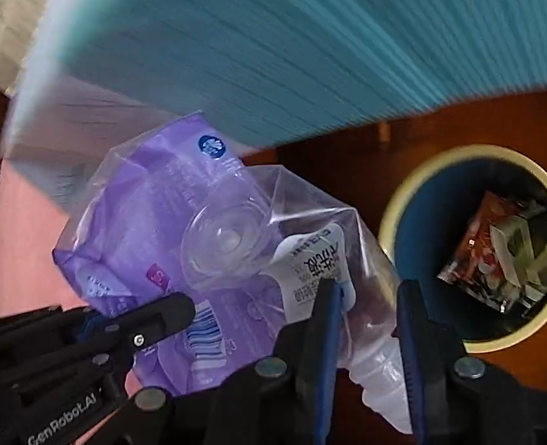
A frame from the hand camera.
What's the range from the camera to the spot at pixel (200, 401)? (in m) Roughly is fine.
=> About 0.08 m.
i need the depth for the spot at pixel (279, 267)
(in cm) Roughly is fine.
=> The depth is 13 cm.
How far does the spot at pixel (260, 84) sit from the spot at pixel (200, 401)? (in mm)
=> About 116 mm apart.
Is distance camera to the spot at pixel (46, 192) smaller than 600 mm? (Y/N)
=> Y
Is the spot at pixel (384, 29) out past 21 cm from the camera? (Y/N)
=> N
